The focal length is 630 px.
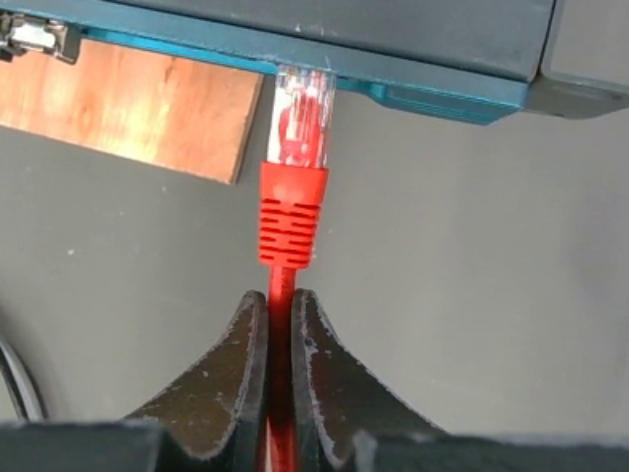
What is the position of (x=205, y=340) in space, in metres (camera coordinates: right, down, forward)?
(-0.074, 0.070, 0.424)

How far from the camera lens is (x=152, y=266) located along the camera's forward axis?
16.78 inches

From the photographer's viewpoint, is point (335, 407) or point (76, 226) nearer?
point (335, 407)

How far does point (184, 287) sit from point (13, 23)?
11.87 inches

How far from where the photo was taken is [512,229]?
0.400 m

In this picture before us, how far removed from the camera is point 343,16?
114mm

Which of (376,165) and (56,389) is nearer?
(376,165)

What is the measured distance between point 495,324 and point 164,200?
9.15 inches

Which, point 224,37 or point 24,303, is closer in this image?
point 224,37

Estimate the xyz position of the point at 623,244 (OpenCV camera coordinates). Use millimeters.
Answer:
(192, 5, 393)

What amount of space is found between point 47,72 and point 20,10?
0.332 meters

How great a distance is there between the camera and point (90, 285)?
431 millimetres

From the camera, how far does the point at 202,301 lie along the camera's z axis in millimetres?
423

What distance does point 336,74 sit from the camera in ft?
0.398

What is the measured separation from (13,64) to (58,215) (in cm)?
10.9

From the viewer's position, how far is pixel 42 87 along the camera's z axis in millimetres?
422

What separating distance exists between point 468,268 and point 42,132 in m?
0.300

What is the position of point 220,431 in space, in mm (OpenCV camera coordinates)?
(-11, 22, 71)

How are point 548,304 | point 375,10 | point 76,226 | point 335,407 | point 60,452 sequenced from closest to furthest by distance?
point 60,452, point 335,407, point 375,10, point 548,304, point 76,226

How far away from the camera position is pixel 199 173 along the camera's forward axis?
0.411m

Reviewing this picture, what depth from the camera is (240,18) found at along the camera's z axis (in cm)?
11.6

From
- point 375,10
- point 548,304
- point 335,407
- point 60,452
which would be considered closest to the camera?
point 60,452

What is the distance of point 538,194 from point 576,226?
3.1cm
